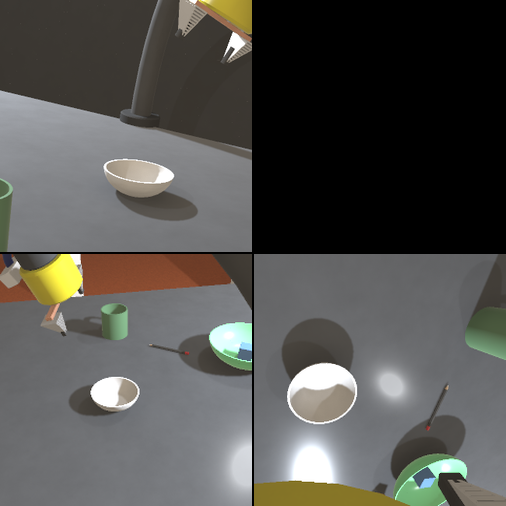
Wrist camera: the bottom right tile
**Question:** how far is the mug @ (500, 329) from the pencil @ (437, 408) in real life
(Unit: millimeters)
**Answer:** 179

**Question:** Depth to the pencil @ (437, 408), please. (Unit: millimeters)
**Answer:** 418

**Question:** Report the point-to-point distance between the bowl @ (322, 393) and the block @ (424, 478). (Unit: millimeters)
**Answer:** 331

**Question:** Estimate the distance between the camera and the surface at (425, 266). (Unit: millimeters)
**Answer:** 283

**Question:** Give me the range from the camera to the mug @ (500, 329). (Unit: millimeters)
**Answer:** 311

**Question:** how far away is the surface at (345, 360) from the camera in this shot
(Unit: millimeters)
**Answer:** 293

